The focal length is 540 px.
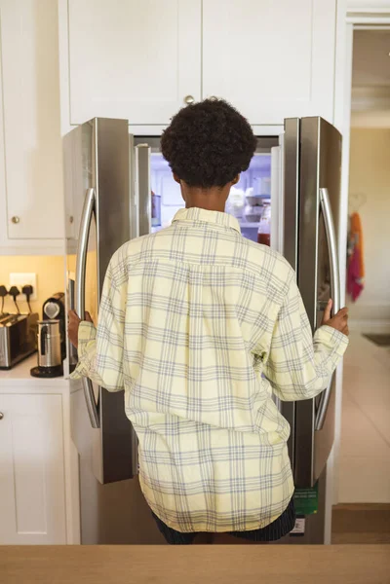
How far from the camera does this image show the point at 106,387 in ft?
3.97

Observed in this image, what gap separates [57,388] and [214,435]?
3.46 feet

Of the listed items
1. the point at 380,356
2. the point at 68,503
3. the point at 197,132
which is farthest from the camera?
the point at 380,356

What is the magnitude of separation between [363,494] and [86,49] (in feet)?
7.29

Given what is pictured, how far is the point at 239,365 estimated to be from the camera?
1069mm

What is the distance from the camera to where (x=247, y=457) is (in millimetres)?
1133

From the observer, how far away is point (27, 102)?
2.11 meters

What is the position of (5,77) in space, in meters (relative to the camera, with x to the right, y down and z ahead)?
(-0.74, -0.84, 2.10)

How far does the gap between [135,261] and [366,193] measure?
1522mm

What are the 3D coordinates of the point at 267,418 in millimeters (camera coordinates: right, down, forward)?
(158, 274, 1165)

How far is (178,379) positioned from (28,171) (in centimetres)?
138

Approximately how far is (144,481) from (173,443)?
0.52 ft

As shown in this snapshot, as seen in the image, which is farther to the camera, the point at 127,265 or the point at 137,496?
the point at 137,496

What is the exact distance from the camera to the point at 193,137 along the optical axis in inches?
41.9

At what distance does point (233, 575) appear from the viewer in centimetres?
71

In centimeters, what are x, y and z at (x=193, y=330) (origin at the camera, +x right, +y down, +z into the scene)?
(0, 8, 106)

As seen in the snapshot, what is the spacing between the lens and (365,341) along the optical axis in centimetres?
243

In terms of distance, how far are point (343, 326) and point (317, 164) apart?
0.58m

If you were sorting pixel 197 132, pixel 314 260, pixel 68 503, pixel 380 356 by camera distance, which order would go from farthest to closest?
pixel 380 356, pixel 68 503, pixel 314 260, pixel 197 132

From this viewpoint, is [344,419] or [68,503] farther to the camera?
[344,419]

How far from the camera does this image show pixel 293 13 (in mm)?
1804

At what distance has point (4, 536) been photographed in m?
2.07

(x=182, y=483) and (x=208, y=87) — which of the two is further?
(x=208, y=87)
